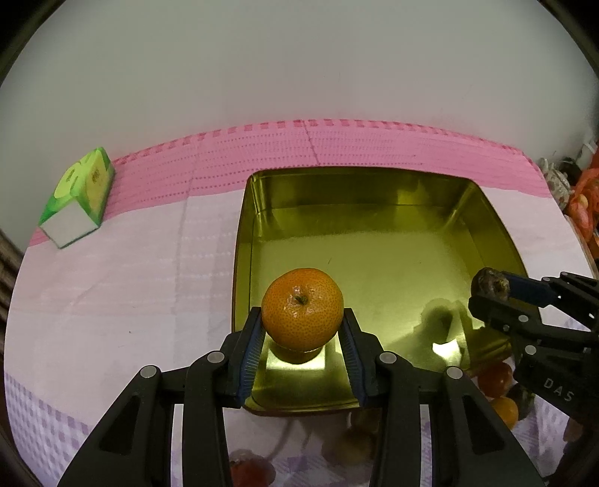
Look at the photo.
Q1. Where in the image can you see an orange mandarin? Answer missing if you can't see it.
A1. (302, 309)

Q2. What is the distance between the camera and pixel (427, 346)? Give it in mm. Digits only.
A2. 152

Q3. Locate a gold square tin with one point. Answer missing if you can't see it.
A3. (374, 210)

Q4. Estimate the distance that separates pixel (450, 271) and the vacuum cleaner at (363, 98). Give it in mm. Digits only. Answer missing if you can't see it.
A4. missing

